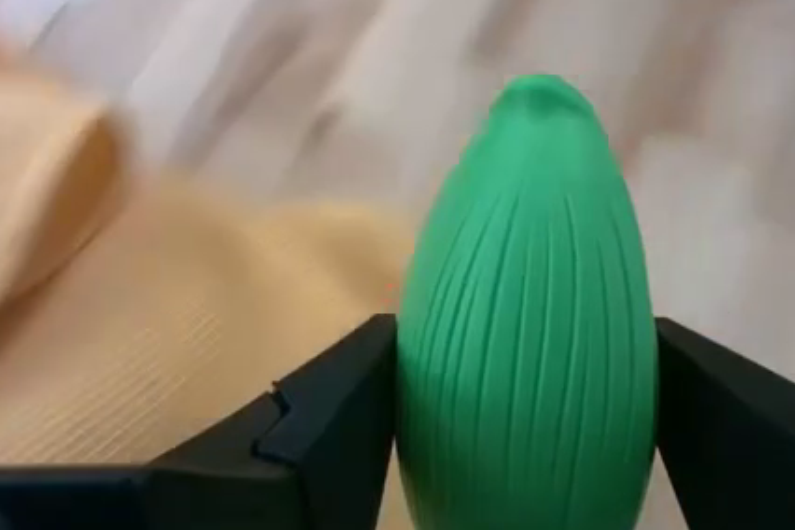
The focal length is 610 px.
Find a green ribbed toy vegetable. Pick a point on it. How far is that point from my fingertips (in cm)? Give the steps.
Where the fingertips would meet: at (520, 339), depth ≈ 11.0 cm
Green ribbed toy vegetable: at (529, 334), depth ≈ 8.4 cm
Forward = object depth - fingertip depth = 8.4 - 11.0 = -2.6 cm
Right of the fingertips ≈ -0.1 cm
Down from the fingertips ≈ -0.5 cm
Distance = √(forward² + right² + down²) = √((-2.6)² + (-0.1)² + (-0.5)²) = 2.6 cm
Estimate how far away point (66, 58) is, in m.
0.282
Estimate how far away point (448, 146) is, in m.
0.259
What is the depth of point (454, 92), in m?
0.267
